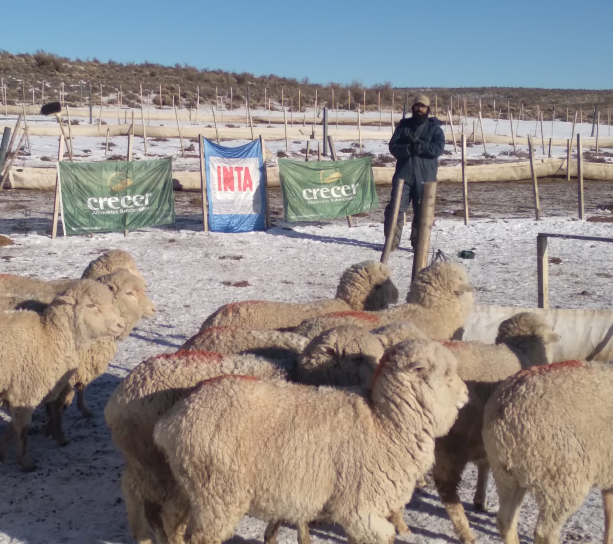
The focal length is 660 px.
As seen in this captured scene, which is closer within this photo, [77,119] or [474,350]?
[474,350]

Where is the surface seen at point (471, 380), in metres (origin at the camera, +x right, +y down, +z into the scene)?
(1.06, 0.70, 4.27)

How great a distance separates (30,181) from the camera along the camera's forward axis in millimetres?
17703

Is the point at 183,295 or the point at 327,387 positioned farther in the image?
the point at 183,295

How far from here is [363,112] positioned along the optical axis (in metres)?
46.7

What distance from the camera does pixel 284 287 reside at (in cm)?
958

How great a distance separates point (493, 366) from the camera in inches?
174

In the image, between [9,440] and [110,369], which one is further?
[110,369]

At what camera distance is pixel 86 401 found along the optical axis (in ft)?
20.0

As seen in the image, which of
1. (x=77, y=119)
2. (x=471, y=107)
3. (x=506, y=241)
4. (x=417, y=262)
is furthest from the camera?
(x=471, y=107)

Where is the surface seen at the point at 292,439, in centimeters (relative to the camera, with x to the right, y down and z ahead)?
(-7, 83, 329)

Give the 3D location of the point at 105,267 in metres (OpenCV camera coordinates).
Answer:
(-2.01, -0.04, 6.62)

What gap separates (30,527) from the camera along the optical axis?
4.11 m

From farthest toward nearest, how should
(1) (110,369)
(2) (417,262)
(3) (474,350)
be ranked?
(2) (417,262), (1) (110,369), (3) (474,350)

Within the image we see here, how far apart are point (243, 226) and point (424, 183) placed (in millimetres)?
5430

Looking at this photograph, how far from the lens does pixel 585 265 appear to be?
10742 mm

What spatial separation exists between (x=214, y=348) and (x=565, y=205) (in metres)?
14.8

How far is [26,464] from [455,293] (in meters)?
3.65

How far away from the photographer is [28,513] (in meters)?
4.27

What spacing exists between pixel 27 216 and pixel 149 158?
9.14 meters

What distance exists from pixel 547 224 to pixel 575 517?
10.9 meters

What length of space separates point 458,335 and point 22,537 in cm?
366

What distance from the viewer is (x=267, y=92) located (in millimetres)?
52406
